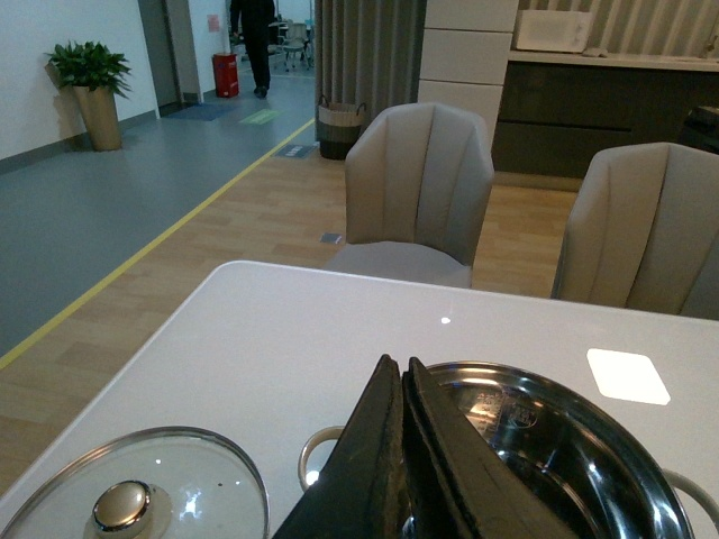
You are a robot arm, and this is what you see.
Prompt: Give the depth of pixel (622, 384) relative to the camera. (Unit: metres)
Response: Roughly 0.610 metres.

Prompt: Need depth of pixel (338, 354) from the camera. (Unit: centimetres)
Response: Roughly 64.4 centimetres.

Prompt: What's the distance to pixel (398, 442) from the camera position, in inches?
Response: Roughly 2.9 inches.

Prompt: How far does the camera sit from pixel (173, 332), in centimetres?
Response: Roughly 67.6 centimetres.

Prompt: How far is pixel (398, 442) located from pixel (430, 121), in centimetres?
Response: Roughly 144.6 centimetres.

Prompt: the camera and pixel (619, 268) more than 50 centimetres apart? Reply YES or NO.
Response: YES.

